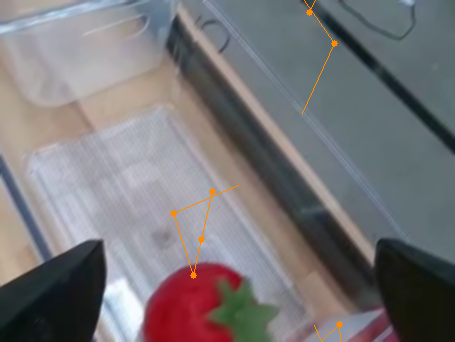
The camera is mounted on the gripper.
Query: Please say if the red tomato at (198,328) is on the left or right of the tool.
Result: Left.
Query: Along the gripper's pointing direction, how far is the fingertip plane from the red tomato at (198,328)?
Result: 6.8 cm.
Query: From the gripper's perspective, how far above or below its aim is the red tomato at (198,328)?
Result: Down by 7.8 cm.
